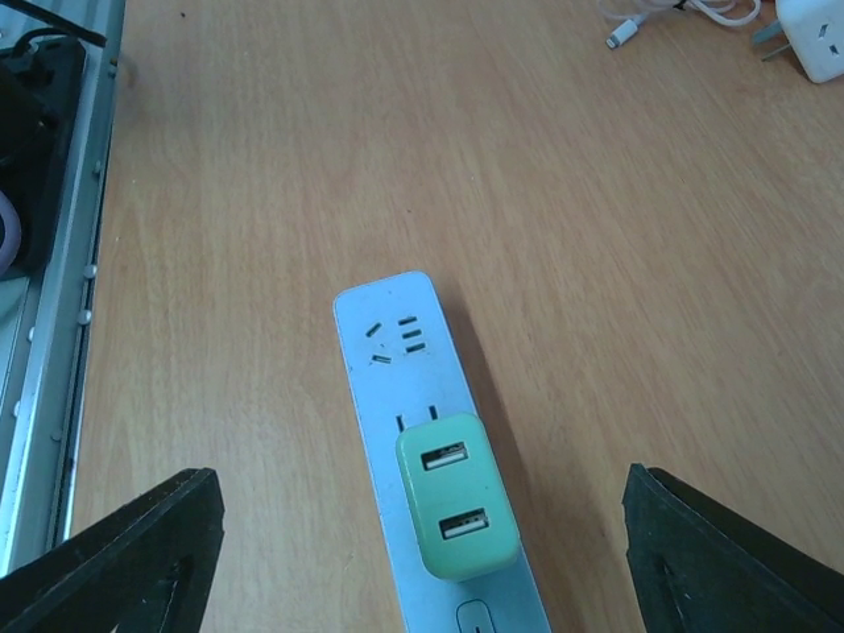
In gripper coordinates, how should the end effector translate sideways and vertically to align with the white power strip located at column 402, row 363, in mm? Left 8 mm / down 34 mm
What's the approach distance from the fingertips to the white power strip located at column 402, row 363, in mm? 104 mm
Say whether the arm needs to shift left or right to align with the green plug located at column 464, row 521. Right
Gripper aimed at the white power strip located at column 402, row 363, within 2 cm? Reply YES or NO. NO
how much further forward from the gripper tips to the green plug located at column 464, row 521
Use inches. 1.0 in
